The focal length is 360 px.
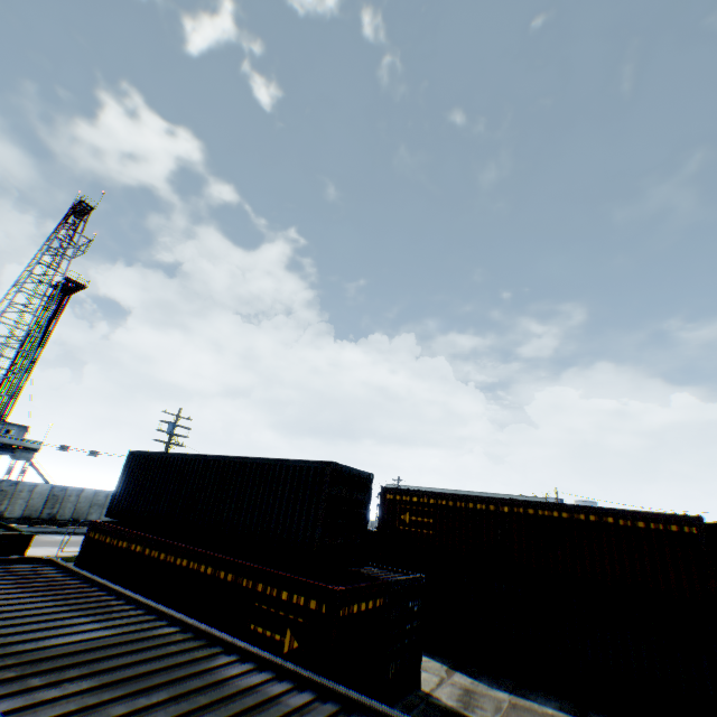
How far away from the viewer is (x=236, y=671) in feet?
13.1

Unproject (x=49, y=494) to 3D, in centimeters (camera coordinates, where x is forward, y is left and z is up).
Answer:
(3203, 2758, -1216)

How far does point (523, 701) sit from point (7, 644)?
13.6 meters

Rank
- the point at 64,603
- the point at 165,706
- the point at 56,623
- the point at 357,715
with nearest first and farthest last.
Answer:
the point at 165,706 → the point at 357,715 → the point at 56,623 → the point at 64,603

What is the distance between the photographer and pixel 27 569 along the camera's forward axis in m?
6.77

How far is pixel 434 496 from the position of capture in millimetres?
16844

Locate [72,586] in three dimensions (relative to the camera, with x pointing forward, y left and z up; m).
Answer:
(6.14, 4.91, -3.91)

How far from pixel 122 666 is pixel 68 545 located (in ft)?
101

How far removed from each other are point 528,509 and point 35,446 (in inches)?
1726

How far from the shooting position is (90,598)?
18.6 ft

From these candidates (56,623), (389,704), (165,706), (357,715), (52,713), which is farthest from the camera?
(389,704)

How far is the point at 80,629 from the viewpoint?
4.52m

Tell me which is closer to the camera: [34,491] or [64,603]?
[64,603]

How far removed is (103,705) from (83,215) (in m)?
56.2

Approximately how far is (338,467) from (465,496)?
7.68 meters

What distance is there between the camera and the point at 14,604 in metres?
5.06

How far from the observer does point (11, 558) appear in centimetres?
703

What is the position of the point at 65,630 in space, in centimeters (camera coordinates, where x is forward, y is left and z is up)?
(443, 362, -335)

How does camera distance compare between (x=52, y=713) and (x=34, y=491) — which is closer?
(x=52, y=713)

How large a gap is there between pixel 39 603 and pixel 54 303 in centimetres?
4680

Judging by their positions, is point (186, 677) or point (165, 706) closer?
point (165, 706)

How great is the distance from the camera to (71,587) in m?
6.10

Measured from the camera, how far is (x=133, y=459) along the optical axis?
17.0 meters
